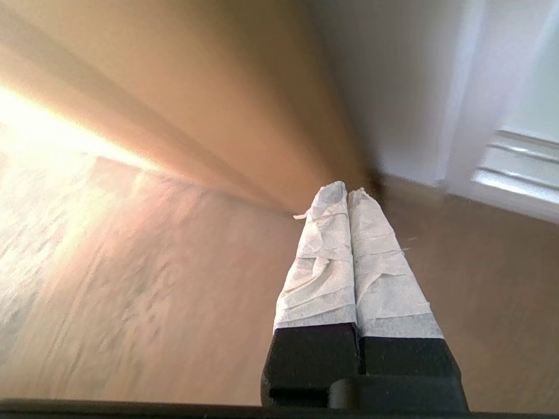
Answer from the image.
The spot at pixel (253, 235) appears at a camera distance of 0.75 m.
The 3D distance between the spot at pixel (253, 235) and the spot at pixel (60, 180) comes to 0.53 m.
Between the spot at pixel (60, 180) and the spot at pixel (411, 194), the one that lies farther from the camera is the spot at pixel (60, 180).
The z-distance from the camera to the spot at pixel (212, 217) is 0.79 m.
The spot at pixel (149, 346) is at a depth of 0.78 m.
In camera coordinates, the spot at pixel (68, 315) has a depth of 0.86 m.
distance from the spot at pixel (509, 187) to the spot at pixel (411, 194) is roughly 0.16 m
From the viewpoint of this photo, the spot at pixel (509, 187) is 0.57 m away.
